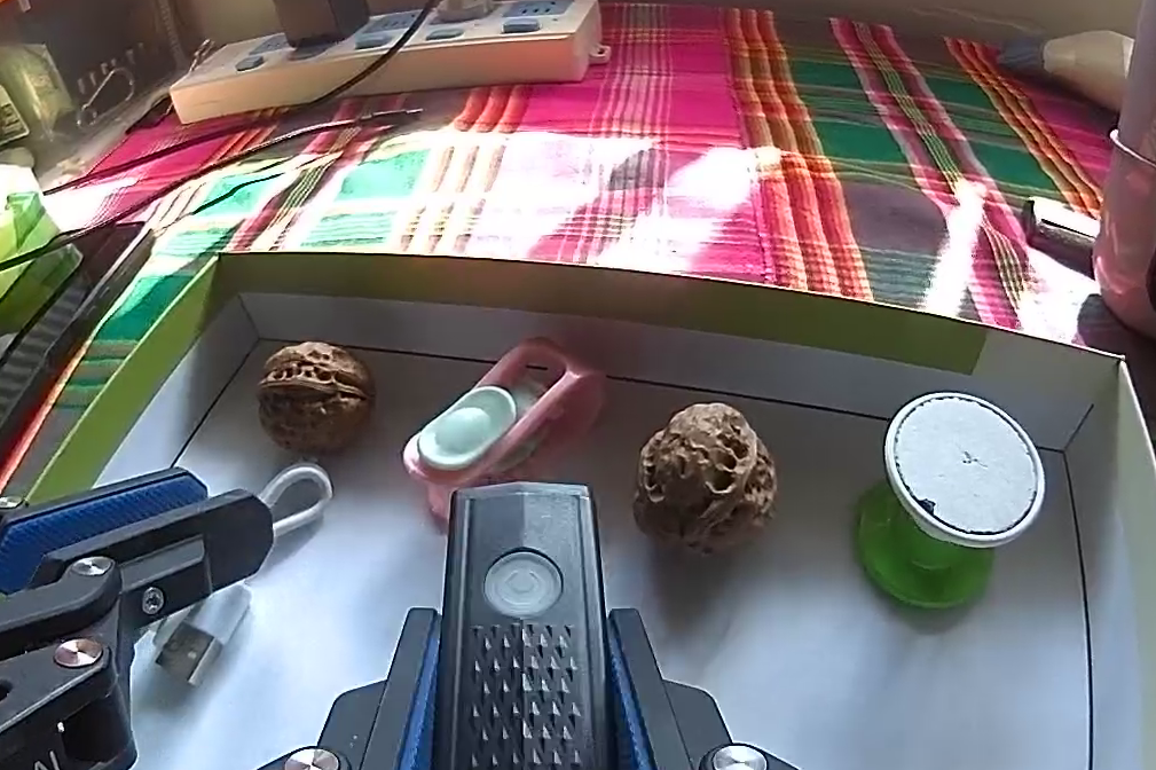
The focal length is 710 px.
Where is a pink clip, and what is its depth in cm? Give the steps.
Location: (549, 422)
Endpoints: (425, 488), (583, 364)
Size in the image = √((583 - 425)² + (488 - 364)²) = 201 px
Actual size ≈ 4.3 cm
Distance from the camera = focal length · actual size / size in the image = 710 · 4.3 / 201 = 15.2 cm
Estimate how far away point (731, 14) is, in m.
0.352
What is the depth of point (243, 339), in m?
0.201
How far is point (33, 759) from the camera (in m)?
0.066
